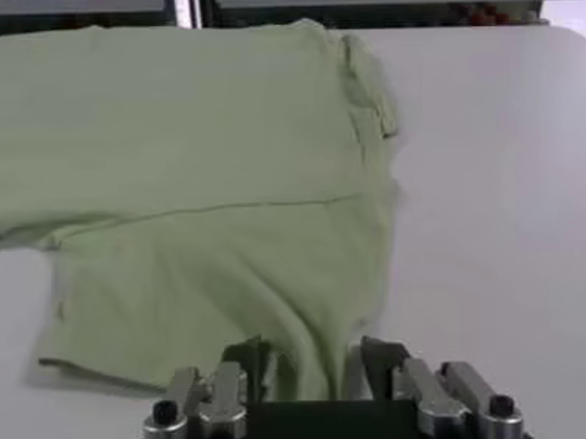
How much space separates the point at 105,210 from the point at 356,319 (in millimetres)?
181

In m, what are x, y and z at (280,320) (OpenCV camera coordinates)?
(-0.006, 0.050, 0.250)

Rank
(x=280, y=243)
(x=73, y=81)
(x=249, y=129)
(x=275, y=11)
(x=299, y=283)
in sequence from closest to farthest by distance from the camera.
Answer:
(x=299, y=283), (x=280, y=243), (x=249, y=129), (x=73, y=81), (x=275, y=11)

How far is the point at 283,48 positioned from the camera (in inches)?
22.27

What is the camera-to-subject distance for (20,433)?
212 millimetres

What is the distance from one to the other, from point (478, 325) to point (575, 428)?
2.54 inches

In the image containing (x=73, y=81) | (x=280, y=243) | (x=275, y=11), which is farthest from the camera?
(x=275, y=11)

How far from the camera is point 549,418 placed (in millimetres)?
217

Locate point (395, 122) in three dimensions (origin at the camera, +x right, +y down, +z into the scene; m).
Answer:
(0.086, -0.081, 0.435)

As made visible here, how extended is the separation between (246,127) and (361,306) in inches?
8.45

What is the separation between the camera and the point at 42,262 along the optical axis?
299mm

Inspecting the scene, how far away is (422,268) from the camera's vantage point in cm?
29.7

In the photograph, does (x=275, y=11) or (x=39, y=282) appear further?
(x=275, y=11)

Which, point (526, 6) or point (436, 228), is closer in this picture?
point (436, 228)

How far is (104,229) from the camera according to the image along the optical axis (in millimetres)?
321

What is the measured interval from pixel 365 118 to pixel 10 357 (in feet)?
1.035

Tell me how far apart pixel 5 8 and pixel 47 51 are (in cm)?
62.2

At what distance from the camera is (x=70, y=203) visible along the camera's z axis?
34.3cm

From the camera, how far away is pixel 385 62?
53.9 centimetres

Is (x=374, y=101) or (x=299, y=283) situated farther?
(x=374, y=101)

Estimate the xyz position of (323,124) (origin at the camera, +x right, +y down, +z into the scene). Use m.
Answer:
(0.026, -0.080, 0.437)

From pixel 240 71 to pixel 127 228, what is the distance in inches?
9.90

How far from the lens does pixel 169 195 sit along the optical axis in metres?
0.352
